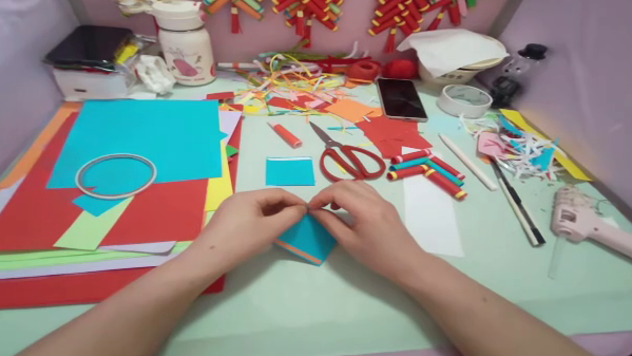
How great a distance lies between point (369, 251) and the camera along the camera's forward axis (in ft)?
1.030

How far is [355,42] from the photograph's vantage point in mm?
613

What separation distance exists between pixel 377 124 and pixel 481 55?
27.7 centimetres

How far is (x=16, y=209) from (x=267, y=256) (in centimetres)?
28.1

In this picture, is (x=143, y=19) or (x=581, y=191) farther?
(x=143, y=19)

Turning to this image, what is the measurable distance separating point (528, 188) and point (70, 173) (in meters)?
0.596

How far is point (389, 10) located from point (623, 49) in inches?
13.52

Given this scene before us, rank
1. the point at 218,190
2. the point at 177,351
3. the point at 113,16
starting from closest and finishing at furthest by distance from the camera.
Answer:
the point at 177,351 < the point at 218,190 < the point at 113,16

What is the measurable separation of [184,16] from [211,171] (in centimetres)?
31.6

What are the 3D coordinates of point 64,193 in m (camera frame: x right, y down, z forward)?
(-0.289, 0.023, 0.391)

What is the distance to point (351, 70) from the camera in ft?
2.037

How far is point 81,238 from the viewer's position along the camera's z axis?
0.359m

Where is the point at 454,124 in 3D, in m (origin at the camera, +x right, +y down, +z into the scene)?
(0.237, -0.122, 0.571)

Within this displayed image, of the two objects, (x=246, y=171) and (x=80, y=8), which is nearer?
(x=246, y=171)

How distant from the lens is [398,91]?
0.722 m

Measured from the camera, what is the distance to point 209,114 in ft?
1.668

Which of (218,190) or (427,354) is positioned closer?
(427,354)

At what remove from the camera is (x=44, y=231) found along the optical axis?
361 mm

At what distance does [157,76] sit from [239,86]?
0.137m

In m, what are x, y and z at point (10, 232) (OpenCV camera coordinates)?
(-0.313, 0.072, 0.355)

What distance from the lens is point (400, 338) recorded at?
33.3cm

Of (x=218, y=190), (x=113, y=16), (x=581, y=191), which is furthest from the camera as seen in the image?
(x=113, y=16)

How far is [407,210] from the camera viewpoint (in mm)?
431
